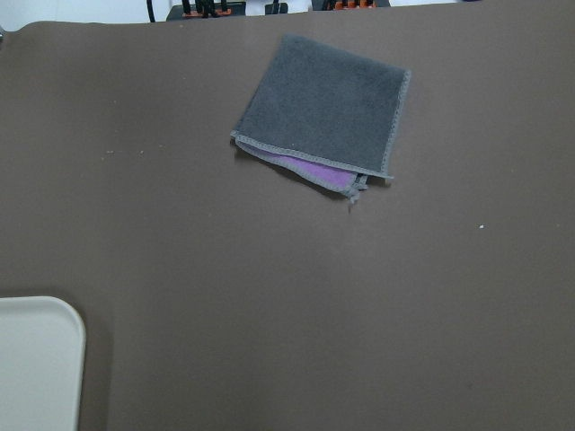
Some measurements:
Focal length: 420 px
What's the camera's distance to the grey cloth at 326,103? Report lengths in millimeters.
361 mm.

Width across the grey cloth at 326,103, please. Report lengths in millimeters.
125 mm.

